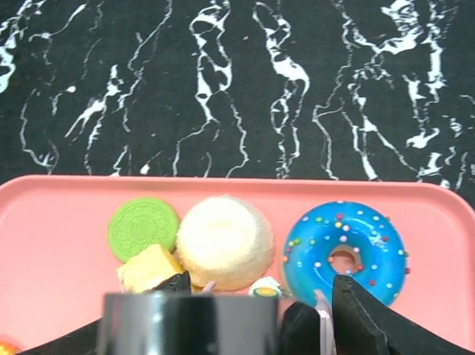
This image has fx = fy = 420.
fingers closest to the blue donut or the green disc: the blue donut
